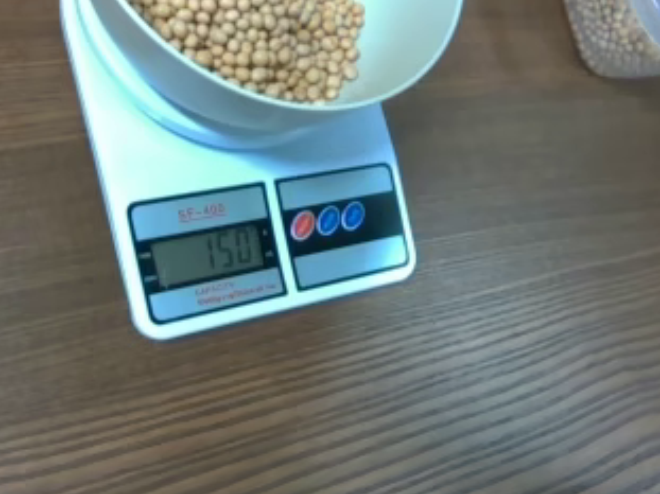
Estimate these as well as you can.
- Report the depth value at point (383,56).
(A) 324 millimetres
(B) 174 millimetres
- (A)
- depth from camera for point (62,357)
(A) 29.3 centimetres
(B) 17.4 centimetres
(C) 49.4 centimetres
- (A)
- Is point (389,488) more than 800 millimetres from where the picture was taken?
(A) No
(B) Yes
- (A)
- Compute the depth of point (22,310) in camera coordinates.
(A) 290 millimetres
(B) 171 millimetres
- (A)
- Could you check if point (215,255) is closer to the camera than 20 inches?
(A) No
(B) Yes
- (B)
